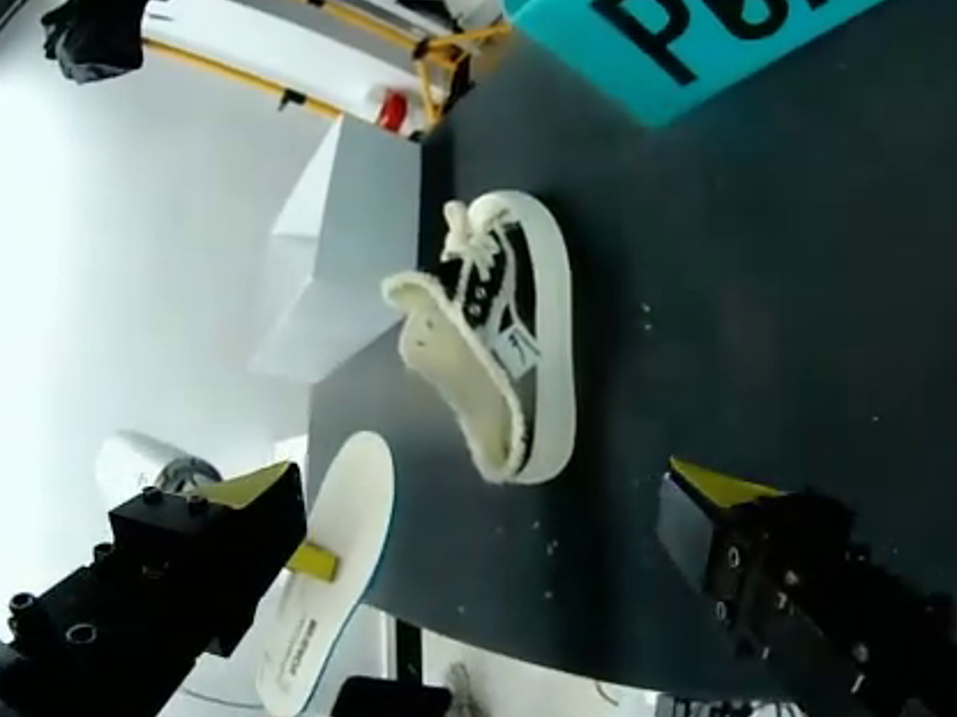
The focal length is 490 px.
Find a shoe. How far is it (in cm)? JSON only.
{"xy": [490, 317], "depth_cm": 35.4}
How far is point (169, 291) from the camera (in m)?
1.523
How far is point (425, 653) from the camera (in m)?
1.506
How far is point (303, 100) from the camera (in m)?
1.480
